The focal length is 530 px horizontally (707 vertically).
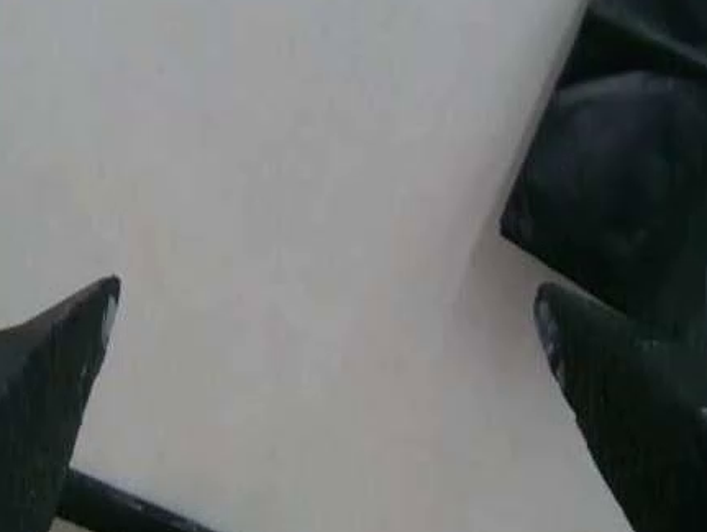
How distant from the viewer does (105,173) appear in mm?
419

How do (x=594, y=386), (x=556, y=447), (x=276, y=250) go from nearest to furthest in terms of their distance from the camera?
1. (x=594, y=386)
2. (x=276, y=250)
3. (x=556, y=447)

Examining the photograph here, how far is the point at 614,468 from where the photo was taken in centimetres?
10.4

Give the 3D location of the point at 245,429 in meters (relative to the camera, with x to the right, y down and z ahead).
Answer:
(-0.107, 0.121, 0.509)

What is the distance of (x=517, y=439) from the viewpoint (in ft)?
1.70

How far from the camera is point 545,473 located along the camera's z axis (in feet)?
1.74

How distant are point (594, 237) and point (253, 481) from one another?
0.35m

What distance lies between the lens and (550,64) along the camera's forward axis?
0.41 m

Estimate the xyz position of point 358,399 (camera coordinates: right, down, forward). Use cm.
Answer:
(0.4, 9.5, 50.0)

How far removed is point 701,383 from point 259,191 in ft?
1.21

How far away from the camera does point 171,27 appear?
0.39m

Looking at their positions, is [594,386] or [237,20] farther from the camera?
[237,20]

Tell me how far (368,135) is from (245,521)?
0.34 meters

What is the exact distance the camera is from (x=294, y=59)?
396mm

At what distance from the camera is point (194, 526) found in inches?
21.59

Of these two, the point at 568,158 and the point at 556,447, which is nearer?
the point at 568,158

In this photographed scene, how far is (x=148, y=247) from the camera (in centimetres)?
44.2

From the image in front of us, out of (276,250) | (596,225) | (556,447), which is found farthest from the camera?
(556,447)

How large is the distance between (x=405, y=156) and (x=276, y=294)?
0.14 metres

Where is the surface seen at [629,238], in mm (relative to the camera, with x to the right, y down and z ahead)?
(178, -12, 370)

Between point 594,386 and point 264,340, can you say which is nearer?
point 594,386

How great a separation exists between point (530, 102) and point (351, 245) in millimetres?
156

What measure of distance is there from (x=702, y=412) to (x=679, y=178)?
0.32 meters
